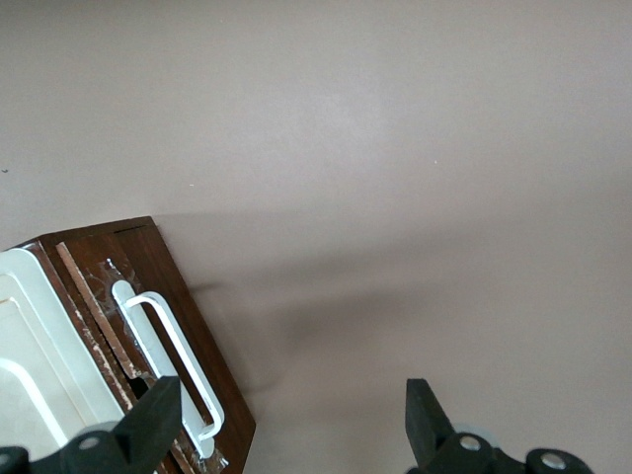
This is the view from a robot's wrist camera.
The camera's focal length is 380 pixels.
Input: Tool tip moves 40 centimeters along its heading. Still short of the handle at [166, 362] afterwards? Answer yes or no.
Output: no
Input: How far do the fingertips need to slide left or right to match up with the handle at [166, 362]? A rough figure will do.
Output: 0.14 meters to the left or so.
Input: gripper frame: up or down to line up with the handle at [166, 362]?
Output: You'd move down.
